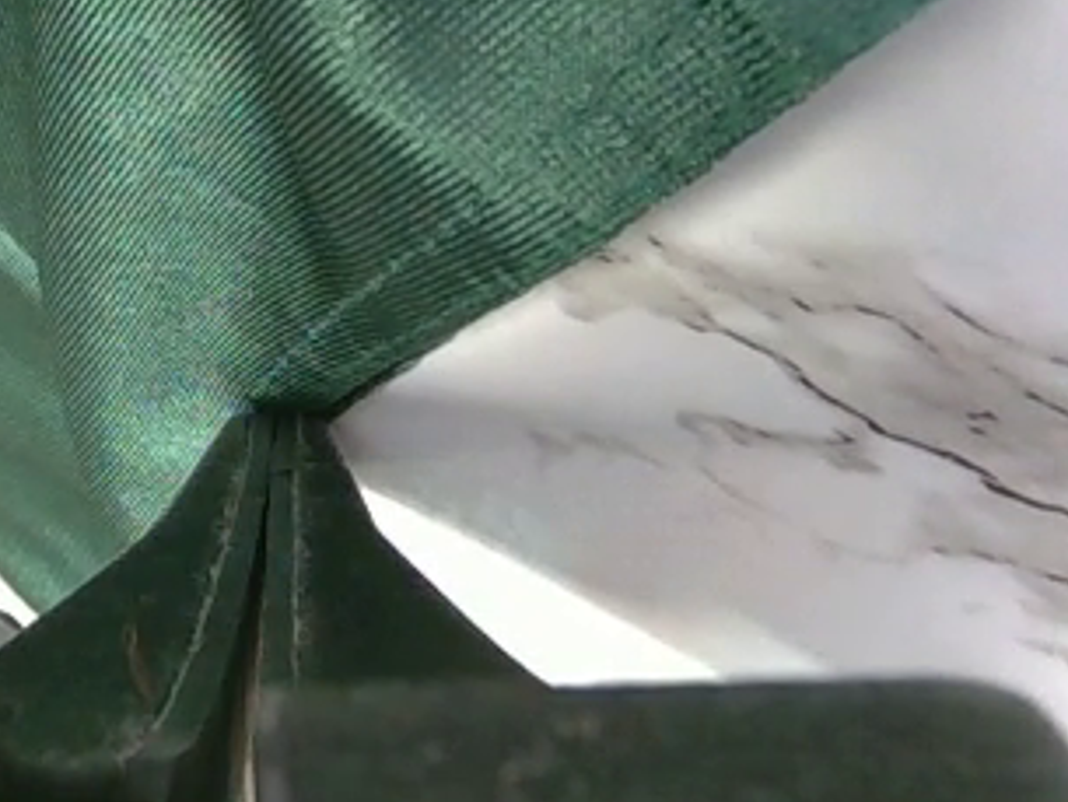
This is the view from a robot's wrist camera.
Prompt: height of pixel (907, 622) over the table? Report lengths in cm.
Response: 0.0 centimetres

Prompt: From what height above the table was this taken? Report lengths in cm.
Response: 6.5 centimetres

